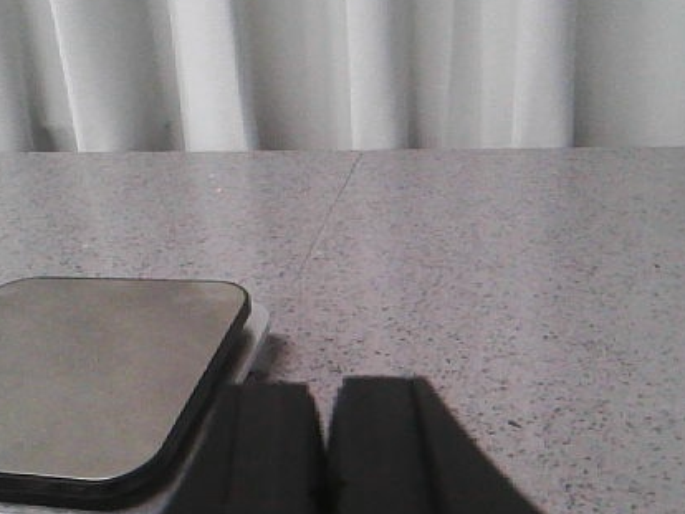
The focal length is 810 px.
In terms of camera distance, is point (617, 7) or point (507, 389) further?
point (617, 7)

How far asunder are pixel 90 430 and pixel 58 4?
0.49 meters

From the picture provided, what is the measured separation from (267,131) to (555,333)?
382mm

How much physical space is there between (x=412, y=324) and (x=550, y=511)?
13.7 centimetres

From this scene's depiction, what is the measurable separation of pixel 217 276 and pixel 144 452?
20.5 centimetres

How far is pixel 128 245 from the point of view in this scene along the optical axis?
53.1 cm

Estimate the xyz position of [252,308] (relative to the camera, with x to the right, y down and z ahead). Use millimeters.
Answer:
(-46, 26, 414)

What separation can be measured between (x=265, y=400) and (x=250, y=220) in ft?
1.49

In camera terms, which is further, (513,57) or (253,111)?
(253,111)

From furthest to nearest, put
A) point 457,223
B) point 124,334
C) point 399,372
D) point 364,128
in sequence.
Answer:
point 364,128 → point 457,223 → point 399,372 → point 124,334

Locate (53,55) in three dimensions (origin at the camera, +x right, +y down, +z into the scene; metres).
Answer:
(-0.270, -0.189, 0.747)

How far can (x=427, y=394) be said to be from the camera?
11.0 centimetres

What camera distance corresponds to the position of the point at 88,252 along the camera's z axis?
0.53 meters

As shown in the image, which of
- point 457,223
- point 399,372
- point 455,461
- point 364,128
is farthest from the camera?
point 364,128

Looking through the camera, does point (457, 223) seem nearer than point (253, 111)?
Yes

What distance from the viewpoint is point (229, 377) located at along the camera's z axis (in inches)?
13.80

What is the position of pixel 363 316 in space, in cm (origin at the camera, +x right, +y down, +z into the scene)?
(1.1, 3.1, 43.4)

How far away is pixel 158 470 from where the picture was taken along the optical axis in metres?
0.29

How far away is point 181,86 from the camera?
707mm

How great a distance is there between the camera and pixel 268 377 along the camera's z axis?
1.277 feet

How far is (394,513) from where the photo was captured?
89mm

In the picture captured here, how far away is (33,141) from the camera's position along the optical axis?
0.77 meters

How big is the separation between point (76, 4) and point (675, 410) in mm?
560
